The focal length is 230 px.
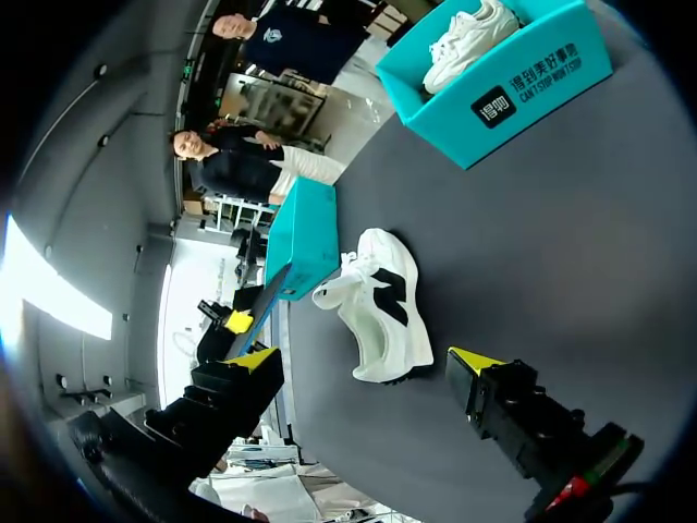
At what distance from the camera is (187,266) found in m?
3.68

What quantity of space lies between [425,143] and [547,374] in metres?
0.46

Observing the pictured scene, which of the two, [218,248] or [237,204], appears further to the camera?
[218,248]

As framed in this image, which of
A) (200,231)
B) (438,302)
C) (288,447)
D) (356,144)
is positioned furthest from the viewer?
(200,231)

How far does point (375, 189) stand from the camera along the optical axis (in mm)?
544

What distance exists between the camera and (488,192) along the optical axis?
293mm

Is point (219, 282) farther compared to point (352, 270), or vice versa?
point (219, 282)

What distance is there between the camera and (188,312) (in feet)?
10.96

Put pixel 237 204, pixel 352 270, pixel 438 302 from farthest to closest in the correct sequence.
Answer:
pixel 237 204, pixel 352 270, pixel 438 302

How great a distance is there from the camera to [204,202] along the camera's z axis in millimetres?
3779

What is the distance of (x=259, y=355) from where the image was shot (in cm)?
9.0

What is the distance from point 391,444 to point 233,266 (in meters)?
4.68

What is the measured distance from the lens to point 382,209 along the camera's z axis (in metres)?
0.51

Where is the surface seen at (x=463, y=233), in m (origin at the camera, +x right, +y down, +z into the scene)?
(0.150, -0.053, 0.326)

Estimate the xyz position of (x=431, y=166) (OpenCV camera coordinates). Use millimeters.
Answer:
(127, -195, 395)

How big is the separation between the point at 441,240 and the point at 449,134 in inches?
6.68

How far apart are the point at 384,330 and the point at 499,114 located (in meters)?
0.35

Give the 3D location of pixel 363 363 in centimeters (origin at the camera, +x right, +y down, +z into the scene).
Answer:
(-0.4, 14.9, 33.8)

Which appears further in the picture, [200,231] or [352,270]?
[200,231]

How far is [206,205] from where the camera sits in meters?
3.86

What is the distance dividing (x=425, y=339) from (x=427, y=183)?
279mm

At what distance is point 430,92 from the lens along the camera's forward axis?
1.119 ft

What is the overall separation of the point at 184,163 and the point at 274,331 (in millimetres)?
4492
